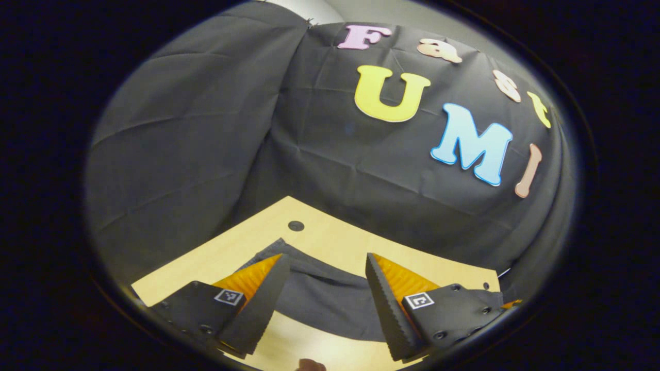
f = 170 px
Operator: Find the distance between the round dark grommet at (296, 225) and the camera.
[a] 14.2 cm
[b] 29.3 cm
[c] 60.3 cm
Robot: [c] 60.3 cm
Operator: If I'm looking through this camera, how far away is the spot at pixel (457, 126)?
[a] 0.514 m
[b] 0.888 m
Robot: [a] 0.514 m
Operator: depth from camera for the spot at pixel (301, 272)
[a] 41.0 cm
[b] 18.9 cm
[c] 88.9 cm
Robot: [a] 41.0 cm
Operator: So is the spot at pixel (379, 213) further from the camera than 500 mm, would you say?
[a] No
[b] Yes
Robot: [b] Yes
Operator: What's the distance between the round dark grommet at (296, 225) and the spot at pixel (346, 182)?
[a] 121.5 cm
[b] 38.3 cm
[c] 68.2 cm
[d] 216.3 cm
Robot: [b] 38.3 cm
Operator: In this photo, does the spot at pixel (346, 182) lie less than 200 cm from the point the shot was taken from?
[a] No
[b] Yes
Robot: [b] Yes
